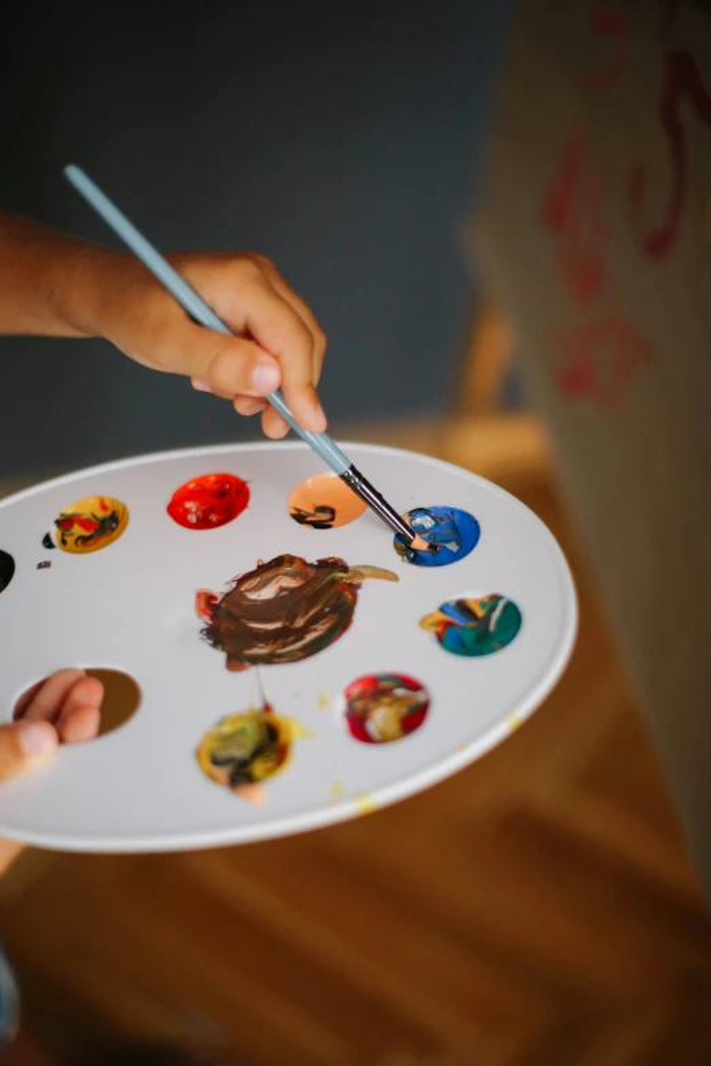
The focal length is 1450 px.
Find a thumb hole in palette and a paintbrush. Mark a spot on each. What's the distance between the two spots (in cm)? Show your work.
Thumb hole in palette: at (82, 701), depth: about 46.3 cm
Paintbrush: at (219, 327), depth: about 49.6 cm
Offset across the image: about 13.1 cm
Depth offset = 49.6 - 46.3 = 3.3 cm
Total distance = sqrt(offset across the image^2 + depth offset^2) = sqrt(13.1^2 + 3.3^2) = 13.5 cm
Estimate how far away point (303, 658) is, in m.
0.469
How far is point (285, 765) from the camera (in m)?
0.439
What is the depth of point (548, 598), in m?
0.479
